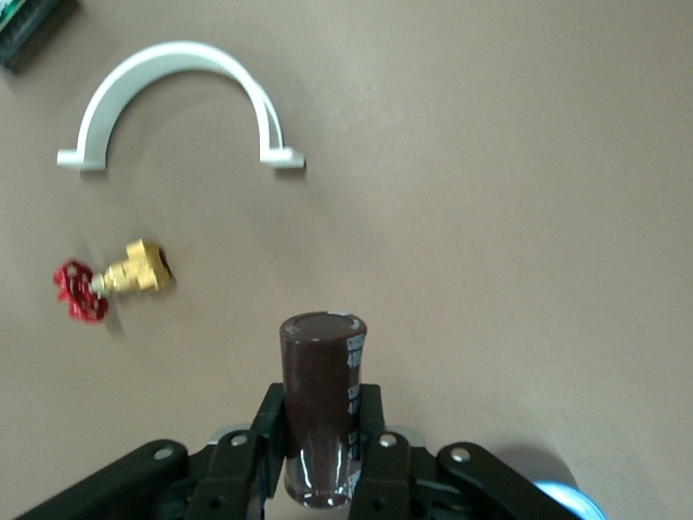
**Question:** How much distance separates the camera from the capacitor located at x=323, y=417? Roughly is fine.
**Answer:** 0.14 m

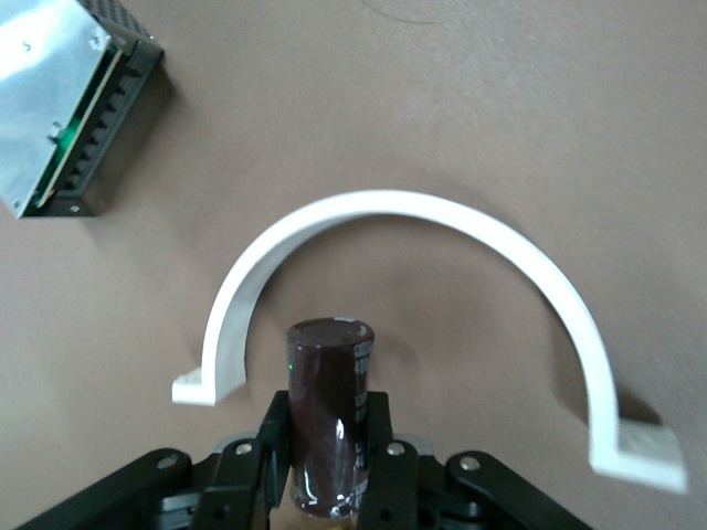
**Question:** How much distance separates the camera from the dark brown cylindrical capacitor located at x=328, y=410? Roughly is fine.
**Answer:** 0.13 m

